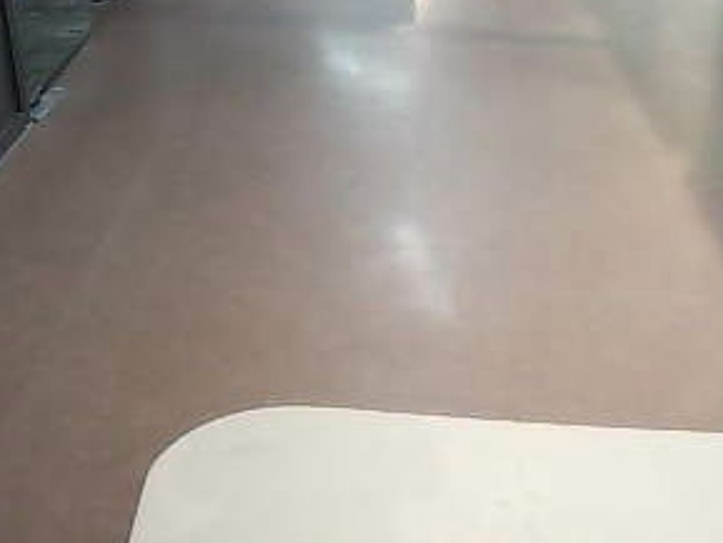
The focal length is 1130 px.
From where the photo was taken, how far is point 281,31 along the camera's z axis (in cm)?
353.2

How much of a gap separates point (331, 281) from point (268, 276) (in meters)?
0.117

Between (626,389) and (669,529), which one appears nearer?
(669,529)

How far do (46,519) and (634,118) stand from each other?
1.913 m

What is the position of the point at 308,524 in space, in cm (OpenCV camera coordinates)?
(-1.7, 8.3, 37.3)

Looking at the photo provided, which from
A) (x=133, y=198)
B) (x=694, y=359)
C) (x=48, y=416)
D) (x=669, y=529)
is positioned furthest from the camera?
(x=133, y=198)

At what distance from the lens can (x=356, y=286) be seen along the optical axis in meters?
2.112

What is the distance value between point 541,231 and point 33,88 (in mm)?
1378

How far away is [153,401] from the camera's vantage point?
178.5 cm

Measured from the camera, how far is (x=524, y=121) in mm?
2885

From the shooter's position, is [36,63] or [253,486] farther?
[36,63]

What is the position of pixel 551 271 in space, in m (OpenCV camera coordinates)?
(0.366, 0.000, 2.162)

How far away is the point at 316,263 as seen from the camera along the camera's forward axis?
7.200 ft

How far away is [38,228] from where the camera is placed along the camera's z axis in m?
2.327

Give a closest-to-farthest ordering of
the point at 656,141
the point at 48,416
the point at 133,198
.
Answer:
the point at 48,416, the point at 133,198, the point at 656,141

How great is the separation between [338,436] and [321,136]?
2.408 meters

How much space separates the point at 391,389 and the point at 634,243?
2.385ft

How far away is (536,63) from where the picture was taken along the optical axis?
10.762ft

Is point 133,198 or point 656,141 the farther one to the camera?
point 656,141

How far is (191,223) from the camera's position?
2341 millimetres

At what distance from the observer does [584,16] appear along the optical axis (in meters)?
3.747

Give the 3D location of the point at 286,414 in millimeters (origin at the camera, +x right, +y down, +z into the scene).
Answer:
(-28, 53, 426)

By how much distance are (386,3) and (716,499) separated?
359.9 centimetres
